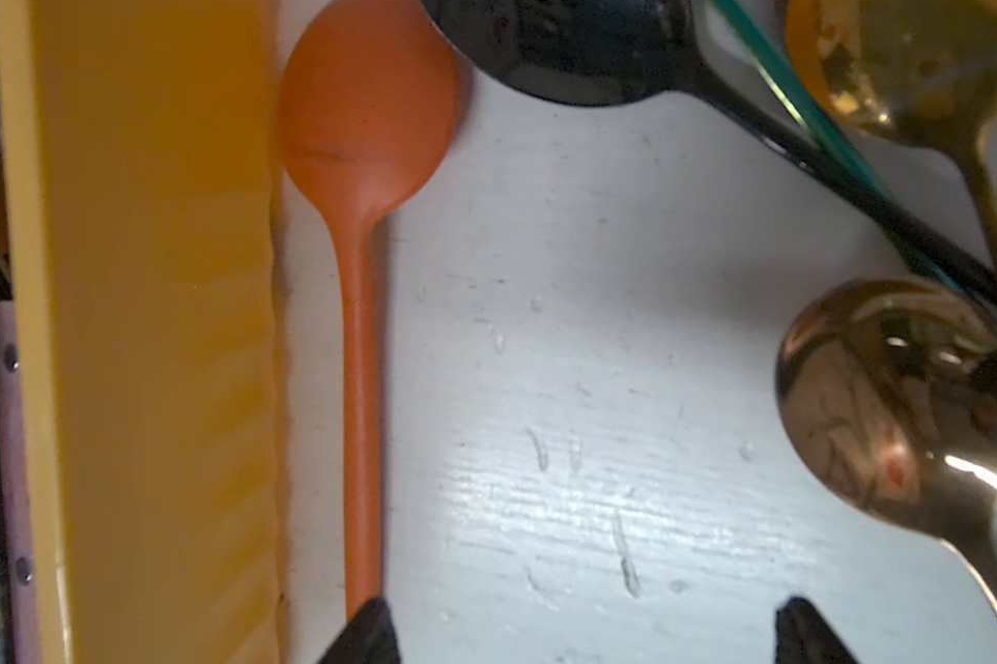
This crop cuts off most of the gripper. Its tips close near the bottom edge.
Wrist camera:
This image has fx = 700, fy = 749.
I'm aiming for the orange spoon at (361, 104): left or right from here?
left
So how far away from us is the orange spoon at (361, 104) in this picture?
137 millimetres
How far up or down in the gripper frame must the TCP shift to be aligned with the orange spoon at (361, 104)?
up: 49 millimetres
